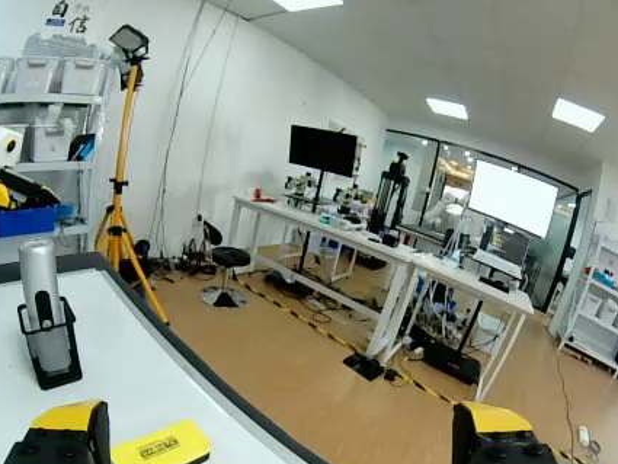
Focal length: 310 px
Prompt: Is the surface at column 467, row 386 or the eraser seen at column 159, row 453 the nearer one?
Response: eraser seen at column 159, row 453

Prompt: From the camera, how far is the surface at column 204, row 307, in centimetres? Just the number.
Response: 205.9

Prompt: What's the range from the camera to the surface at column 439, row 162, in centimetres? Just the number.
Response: 538.7

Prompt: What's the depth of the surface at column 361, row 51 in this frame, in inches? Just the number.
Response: 126.2

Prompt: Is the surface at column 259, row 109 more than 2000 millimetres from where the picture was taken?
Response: yes

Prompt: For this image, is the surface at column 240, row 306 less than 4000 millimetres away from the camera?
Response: yes

